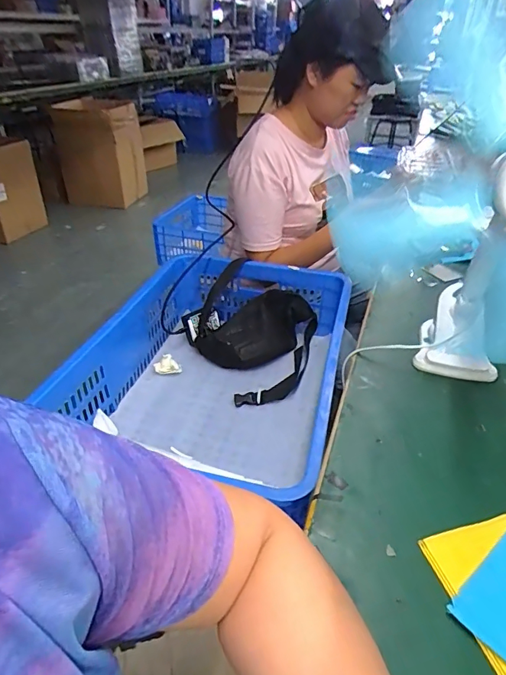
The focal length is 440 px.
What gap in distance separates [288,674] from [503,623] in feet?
0.663

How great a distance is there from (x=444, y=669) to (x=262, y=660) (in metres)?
0.158

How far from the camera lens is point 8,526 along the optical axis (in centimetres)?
17.8

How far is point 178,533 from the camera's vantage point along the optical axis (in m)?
0.264

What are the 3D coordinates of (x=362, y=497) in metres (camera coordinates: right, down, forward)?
(0.114, 0.167, 0.460)

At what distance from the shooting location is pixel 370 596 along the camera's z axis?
1.242ft

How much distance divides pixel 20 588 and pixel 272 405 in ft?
2.248

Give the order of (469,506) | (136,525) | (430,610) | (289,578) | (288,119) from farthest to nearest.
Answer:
(288,119)
(469,506)
(430,610)
(289,578)
(136,525)

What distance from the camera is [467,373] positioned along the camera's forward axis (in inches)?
24.18

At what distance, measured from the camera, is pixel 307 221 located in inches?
42.43

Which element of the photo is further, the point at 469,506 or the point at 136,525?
the point at 469,506

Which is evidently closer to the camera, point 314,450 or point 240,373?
point 314,450

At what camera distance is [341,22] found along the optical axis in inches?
38.51

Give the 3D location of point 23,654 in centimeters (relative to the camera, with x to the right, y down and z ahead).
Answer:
(-9.4, 12.9, 18.0)

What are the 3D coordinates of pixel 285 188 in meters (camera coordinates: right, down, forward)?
(0.074, -0.342, 1.017)

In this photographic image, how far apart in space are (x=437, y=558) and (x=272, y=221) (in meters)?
0.844

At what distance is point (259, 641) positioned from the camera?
11.42 inches

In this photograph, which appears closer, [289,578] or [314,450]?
[289,578]

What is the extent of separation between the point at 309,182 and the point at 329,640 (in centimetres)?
96.8

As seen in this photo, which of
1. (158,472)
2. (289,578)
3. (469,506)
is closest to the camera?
(158,472)

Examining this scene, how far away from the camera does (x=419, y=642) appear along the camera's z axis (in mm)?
352

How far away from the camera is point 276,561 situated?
32.5 cm

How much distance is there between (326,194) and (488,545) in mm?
870
